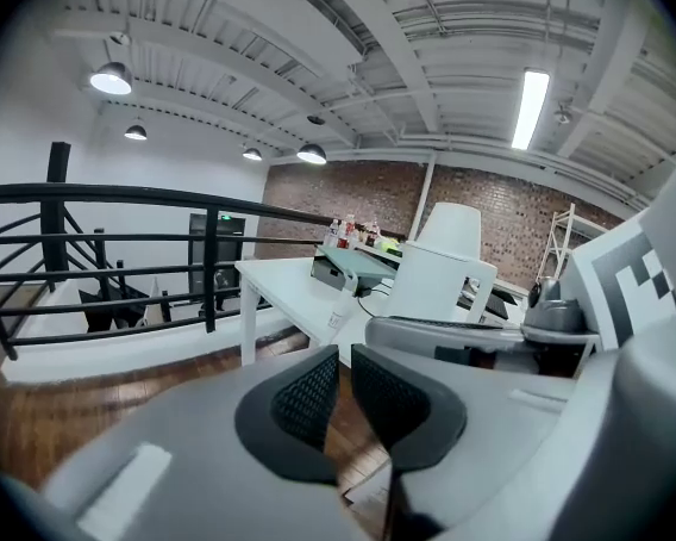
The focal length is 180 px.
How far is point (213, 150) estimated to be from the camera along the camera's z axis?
3.899 m

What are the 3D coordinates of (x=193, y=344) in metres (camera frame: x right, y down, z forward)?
(-0.913, 0.482, 0.924)

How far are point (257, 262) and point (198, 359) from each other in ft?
2.882

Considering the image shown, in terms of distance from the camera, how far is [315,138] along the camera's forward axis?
4.061 m

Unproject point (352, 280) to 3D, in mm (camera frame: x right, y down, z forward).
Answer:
(28, 19, 337)

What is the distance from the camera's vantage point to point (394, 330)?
108 millimetres

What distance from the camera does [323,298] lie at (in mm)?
526

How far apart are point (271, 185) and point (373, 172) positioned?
148.42 inches

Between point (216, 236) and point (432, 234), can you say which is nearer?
point (432, 234)

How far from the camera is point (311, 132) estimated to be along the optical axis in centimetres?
373.8

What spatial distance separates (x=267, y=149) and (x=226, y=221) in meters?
2.728

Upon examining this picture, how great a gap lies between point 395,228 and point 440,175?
48.86 inches

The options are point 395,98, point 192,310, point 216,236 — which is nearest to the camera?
point 216,236

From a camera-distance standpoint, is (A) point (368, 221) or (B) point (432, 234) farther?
(A) point (368, 221)

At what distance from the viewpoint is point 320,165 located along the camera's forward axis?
4.207 m

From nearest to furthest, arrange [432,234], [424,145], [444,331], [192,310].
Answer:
[444,331]
[432,234]
[424,145]
[192,310]

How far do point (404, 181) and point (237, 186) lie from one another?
4.885m

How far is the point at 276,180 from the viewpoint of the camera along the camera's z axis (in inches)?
210.57

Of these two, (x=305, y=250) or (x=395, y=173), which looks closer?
(x=395, y=173)

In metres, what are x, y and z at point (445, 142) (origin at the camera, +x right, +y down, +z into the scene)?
(1.688, -1.988, 2.161)

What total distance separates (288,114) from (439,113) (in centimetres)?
297.3

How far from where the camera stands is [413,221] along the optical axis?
3.018m

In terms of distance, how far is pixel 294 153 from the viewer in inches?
192.53
